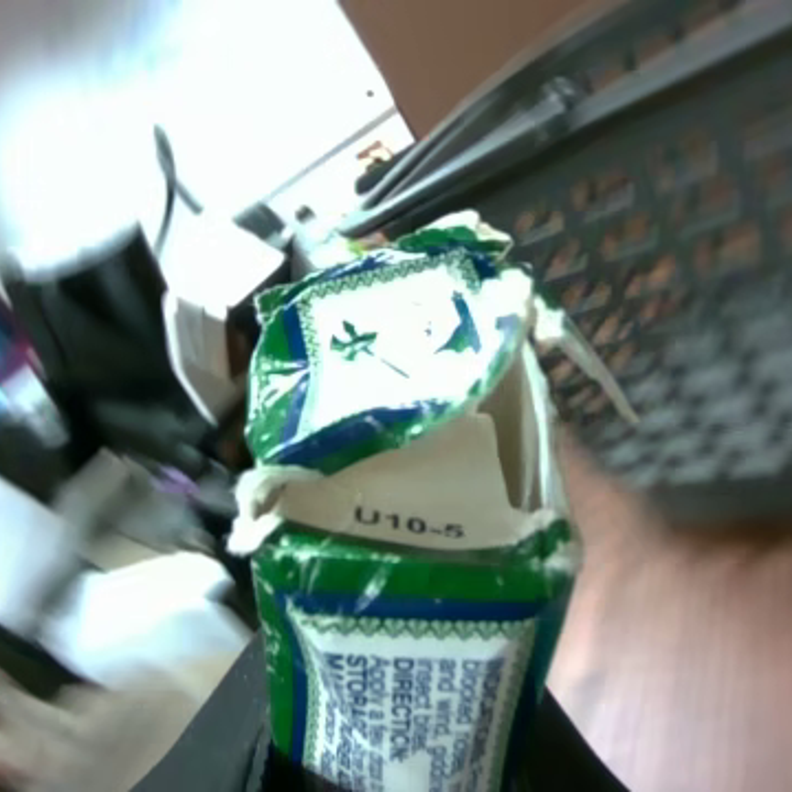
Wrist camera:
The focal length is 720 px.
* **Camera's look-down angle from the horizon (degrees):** 21°
